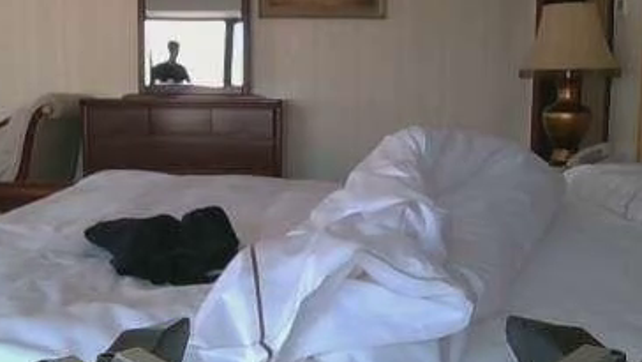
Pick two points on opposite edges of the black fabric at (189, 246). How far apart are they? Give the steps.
Physical size: about 22.8 cm
Edges: (113, 257), (237, 240)
Apparent size = sqrt((237 - 113)^2 + (257 - 240)^2) = 125 px
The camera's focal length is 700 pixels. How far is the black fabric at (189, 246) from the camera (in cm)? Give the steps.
Distance = focal length * physical size / apparent size = 700 * 22.8 / 125 = 127.7 cm
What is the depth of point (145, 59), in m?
4.36
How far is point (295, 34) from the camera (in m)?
4.38
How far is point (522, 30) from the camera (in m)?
4.35
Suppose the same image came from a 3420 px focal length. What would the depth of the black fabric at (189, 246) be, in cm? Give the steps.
Distance = focal length * physical size / apparent size = 3420 * 22.8 / 125 = 623.8 cm
